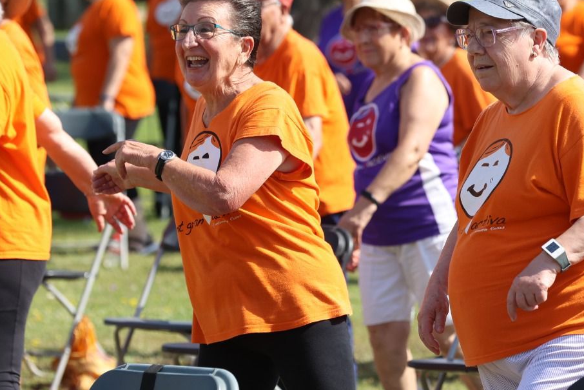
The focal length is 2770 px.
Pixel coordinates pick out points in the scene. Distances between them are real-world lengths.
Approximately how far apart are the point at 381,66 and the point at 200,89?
3.90 meters

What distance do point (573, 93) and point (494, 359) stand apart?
0.77 metres

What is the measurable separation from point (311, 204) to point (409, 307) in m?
4.24

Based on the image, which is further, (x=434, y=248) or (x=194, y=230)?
(x=434, y=248)

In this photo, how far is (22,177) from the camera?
9.57 metres

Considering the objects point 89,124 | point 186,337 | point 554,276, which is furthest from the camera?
point 89,124

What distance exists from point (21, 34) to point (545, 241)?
562cm

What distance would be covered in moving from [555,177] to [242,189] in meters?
0.85

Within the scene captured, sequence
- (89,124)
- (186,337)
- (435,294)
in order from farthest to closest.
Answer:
(89,124)
(186,337)
(435,294)

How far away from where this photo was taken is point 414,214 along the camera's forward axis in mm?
11897

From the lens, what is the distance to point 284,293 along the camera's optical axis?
7.74m

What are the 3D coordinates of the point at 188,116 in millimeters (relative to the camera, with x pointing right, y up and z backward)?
(-685, 519, -18367)

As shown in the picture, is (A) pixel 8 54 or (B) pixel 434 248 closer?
(A) pixel 8 54

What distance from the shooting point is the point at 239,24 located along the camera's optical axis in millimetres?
7967

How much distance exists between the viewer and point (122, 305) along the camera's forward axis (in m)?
19.1

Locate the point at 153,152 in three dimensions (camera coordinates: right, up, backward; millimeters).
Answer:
(-382, 116, -7630)

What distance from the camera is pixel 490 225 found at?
7.53 m

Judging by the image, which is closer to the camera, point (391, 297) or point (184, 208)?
point (184, 208)

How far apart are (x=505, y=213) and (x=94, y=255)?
15.7 metres

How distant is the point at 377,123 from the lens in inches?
467

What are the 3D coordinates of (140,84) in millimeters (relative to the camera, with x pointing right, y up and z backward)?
(-1200, 874, -21937)

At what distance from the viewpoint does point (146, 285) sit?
14488mm

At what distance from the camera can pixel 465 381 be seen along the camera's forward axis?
11.9m
